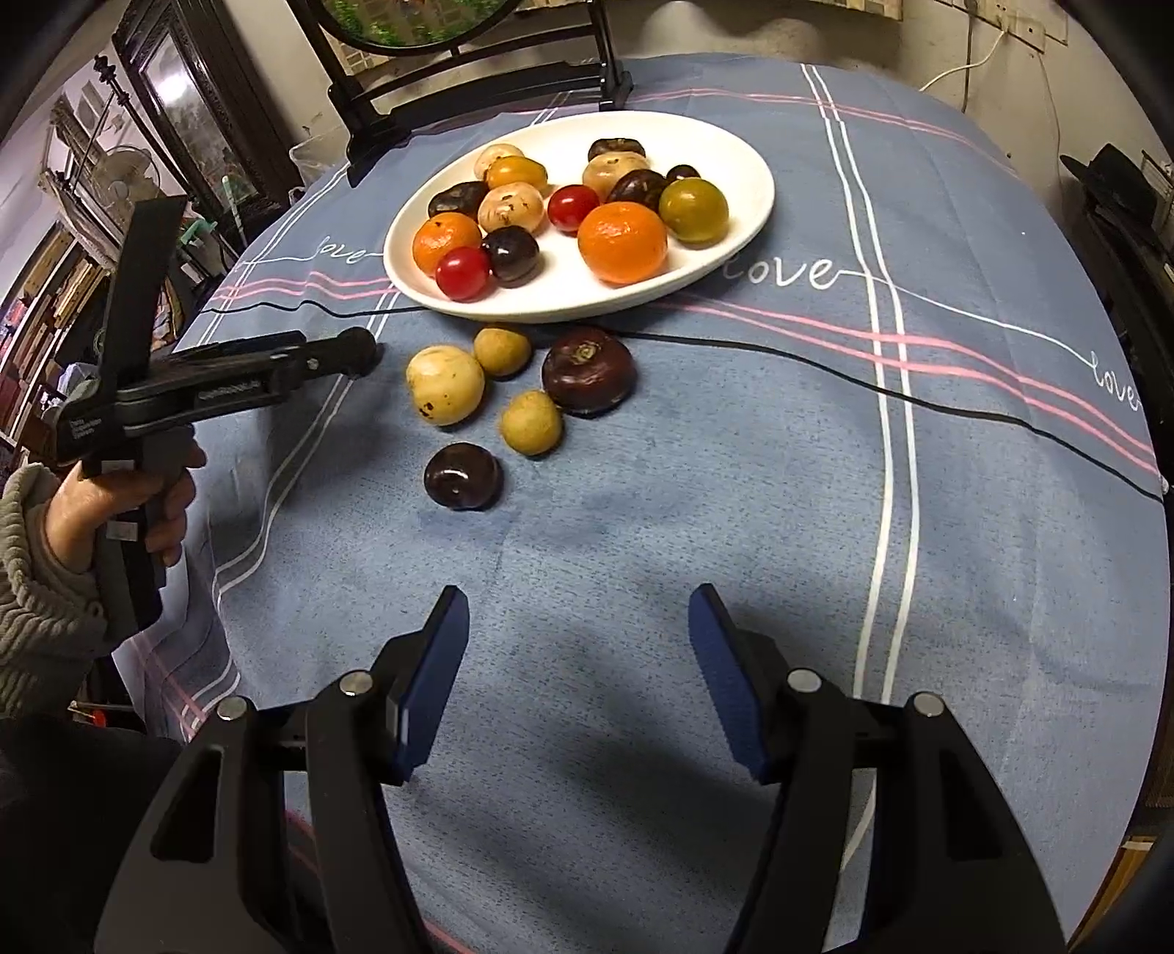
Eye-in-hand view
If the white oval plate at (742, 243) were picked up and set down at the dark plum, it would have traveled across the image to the left.
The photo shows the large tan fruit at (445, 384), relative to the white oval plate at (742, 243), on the left.
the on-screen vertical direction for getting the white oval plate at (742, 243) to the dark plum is down
